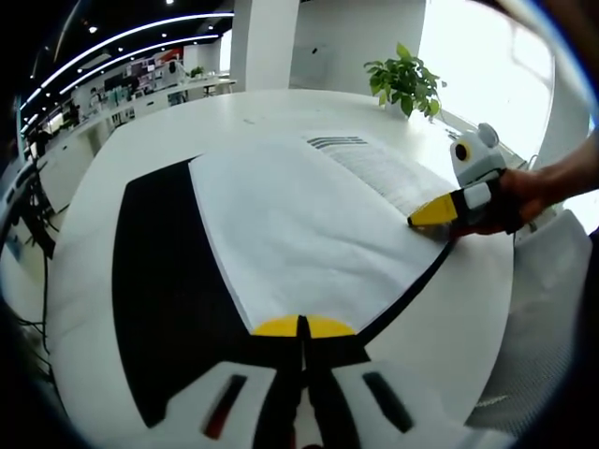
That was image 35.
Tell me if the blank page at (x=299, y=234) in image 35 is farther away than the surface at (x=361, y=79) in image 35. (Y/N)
N.
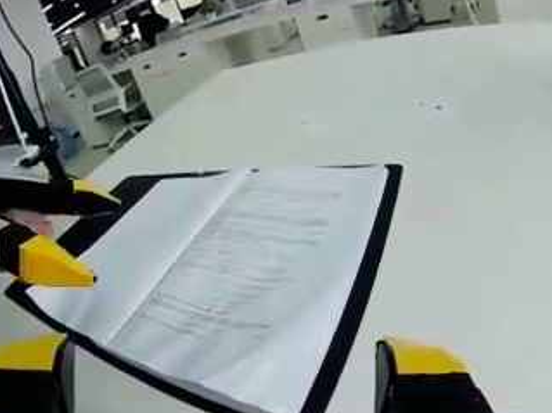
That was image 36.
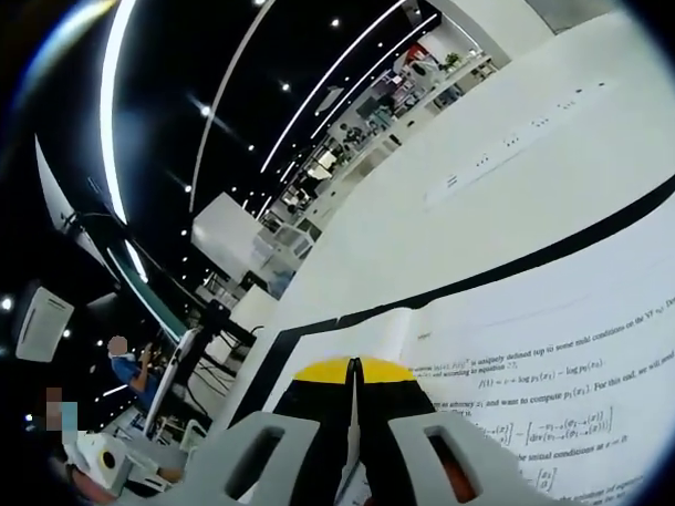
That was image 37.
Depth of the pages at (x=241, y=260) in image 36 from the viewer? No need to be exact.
Roughly 35 cm.
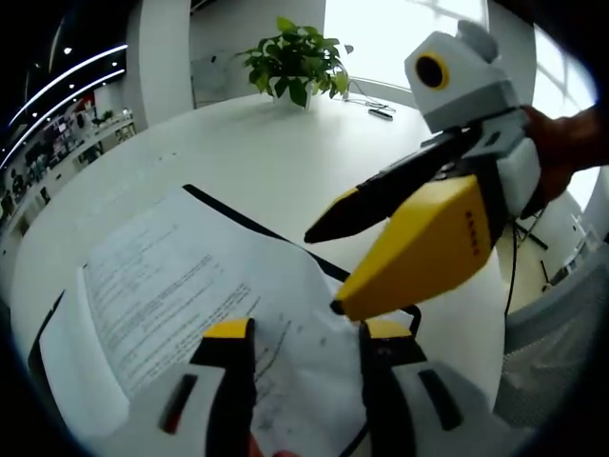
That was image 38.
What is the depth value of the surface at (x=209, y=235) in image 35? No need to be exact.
I'd say 16 cm.
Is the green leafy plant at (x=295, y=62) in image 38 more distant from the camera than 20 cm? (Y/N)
Y.
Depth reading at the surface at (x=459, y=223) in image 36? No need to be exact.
It's about 31 cm away.
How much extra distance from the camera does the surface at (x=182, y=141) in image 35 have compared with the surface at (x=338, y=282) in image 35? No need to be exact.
Depth difference is 18 cm.
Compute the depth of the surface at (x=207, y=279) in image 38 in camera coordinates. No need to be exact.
Around 14 cm.
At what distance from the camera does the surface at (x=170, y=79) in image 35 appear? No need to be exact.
That's 238 cm.
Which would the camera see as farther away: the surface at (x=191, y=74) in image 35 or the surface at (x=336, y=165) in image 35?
It's the surface at (x=191, y=74) in image 35.
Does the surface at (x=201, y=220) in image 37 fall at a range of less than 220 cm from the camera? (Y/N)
N.
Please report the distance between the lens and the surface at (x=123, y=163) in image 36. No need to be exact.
73 cm.
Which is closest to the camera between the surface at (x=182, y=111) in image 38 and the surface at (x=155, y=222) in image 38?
The surface at (x=155, y=222) in image 38, I think.
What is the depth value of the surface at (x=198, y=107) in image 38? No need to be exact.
259 cm.
